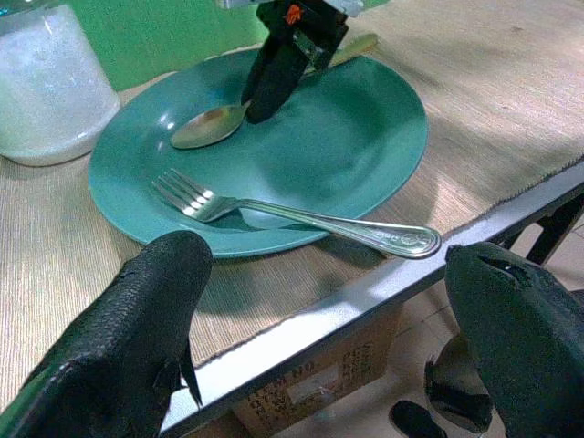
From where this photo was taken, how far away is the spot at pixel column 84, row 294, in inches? 8.4
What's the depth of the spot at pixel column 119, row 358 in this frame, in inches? 2.3
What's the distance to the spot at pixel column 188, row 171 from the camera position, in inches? 10.5
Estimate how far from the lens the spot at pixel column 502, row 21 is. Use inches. 14.6
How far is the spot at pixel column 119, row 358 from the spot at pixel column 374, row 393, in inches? 32.3
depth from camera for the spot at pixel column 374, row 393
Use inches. 30.6
